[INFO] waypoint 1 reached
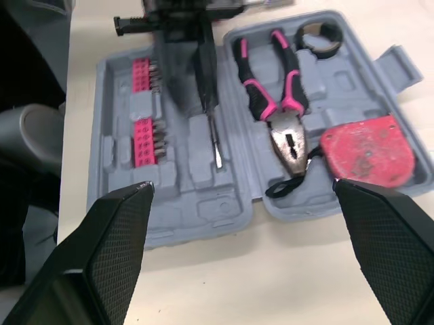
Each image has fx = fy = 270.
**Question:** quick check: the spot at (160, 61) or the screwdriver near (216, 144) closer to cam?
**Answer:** the screwdriver near (216, 144)

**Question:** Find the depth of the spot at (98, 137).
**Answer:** 22.3 centimetres

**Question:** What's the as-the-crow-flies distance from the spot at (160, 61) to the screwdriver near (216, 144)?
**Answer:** 10.3 centimetres

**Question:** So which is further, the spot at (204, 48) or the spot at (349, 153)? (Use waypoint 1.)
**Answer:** the spot at (204, 48)

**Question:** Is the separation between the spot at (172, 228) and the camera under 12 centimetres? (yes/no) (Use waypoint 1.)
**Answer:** no

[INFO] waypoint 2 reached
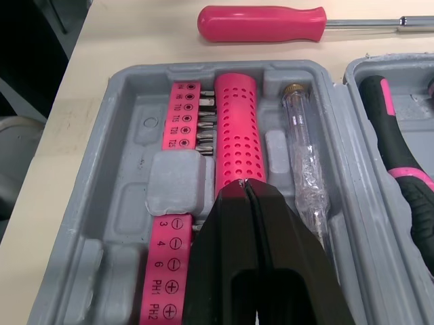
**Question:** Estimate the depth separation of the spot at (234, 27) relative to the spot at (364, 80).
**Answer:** 3.7 centimetres

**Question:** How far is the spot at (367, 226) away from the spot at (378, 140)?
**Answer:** 4.5 centimetres

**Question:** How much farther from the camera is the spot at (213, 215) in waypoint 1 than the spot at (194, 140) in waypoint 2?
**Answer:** 7.2 centimetres

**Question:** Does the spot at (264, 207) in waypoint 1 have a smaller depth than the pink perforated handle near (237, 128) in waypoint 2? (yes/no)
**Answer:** no

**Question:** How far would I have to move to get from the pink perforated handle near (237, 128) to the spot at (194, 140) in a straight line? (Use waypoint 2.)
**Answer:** 2.1 centimetres

